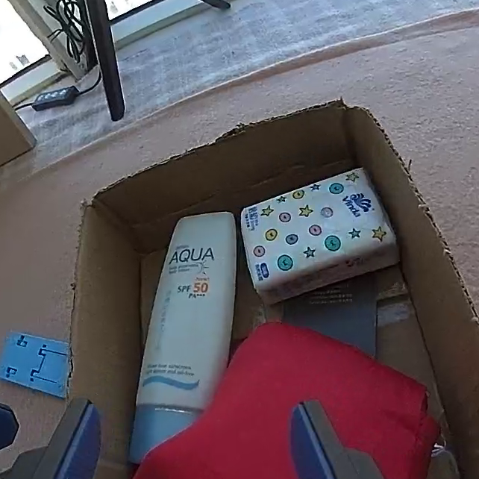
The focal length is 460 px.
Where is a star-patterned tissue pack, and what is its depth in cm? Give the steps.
Location: (318, 237)
Opposite edges: (246, 258), (387, 212)
Size in the image = √((387 - 246)² + (258 - 212)²) = 148 px
Actual size ≈ 7.4 cm
Distance = focal length · actual size / size in the image = 460 · 7.4 / 148 = 23.0 cm
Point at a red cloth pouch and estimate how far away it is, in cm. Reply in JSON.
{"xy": [266, 468], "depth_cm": 15.9}
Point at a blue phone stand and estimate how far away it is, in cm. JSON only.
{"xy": [35, 364], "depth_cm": 30.0}
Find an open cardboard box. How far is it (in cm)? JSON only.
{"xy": [446, 303], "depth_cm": 16.5}
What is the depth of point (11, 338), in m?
0.320
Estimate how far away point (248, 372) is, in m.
0.193
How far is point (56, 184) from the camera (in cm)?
40.2
